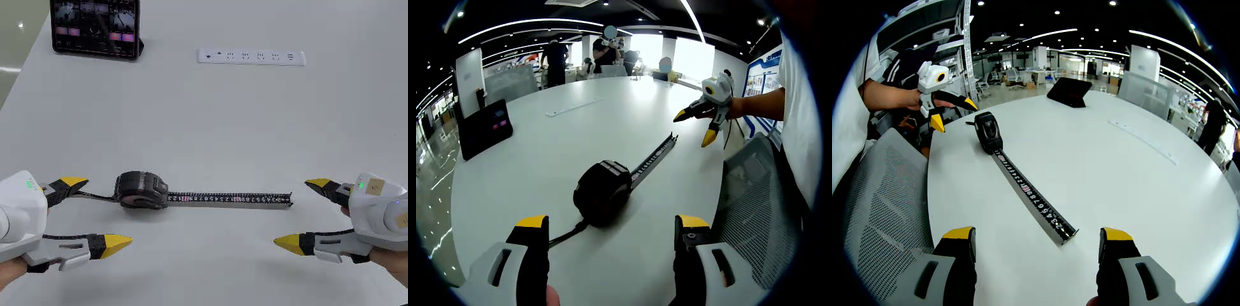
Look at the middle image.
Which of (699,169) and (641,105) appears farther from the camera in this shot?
(641,105)

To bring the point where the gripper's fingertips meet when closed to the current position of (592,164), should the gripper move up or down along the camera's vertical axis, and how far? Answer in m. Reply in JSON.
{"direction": "up", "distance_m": 0.039}

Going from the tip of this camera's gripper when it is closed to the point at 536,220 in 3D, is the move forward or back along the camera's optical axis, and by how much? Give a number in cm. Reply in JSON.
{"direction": "back", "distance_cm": 2.9}

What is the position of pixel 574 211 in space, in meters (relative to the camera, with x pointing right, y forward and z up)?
(-0.069, 0.201, -0.092)

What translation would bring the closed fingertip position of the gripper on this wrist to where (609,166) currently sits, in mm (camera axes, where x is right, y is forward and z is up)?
(-12, 51, 46)

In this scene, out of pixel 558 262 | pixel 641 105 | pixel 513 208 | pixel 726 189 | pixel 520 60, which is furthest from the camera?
pixel 520 60

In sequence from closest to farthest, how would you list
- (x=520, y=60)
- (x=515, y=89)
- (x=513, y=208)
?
(x=513, y=208) → (x=515, y=89) → (x=520, y=60)

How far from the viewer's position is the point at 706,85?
0.823ft

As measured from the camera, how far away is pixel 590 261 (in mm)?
141

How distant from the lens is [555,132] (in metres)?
0.386

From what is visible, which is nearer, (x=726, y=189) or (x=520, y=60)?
(x=726, y=189)

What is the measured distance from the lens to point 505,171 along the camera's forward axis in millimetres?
247

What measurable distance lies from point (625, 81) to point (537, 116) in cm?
98.3

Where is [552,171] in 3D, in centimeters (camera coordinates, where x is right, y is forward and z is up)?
(-13.6, 26.6, -3.4)

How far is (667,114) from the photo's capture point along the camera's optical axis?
0.561 meters

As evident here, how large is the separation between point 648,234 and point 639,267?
0.057 metres

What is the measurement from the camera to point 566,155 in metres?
0.308

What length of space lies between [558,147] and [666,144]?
0.933ft

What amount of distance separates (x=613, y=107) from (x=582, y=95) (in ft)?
0.874

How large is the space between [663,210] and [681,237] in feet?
0.472

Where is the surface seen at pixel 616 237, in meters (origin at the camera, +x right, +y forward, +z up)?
(0.000, 0.173, -0.121)

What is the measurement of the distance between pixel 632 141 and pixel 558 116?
1.008ft

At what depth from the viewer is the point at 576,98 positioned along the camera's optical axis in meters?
0.663

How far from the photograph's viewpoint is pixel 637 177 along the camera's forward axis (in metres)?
0.254

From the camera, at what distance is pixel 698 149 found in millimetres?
363

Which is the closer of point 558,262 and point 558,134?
point 558,262

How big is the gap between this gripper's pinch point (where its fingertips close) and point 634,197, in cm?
12.0
